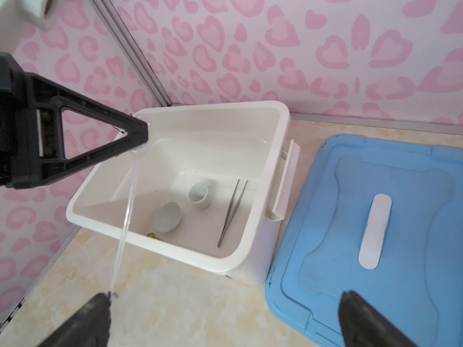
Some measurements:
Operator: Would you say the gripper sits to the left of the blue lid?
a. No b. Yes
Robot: b.
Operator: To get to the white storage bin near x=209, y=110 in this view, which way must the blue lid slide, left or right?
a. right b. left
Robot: b.
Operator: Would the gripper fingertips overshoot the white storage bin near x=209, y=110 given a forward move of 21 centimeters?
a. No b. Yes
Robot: a.
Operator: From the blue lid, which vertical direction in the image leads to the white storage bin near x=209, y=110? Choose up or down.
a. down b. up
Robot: b.
